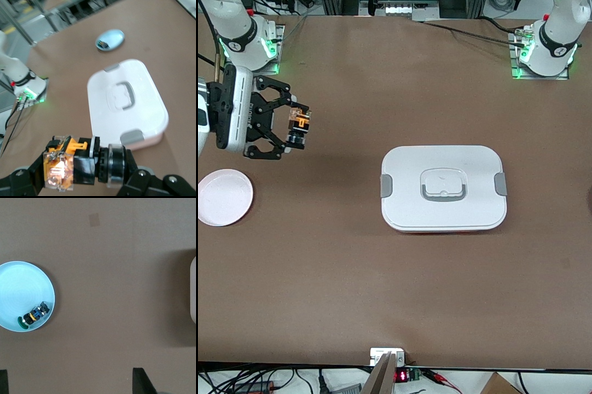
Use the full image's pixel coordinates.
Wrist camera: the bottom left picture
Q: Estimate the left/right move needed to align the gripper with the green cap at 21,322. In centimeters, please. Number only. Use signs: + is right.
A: -15.1
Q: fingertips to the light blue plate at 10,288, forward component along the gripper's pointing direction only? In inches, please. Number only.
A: 15.4
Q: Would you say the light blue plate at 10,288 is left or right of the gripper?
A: left
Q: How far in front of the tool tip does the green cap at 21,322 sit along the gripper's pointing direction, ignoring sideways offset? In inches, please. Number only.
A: 14.5
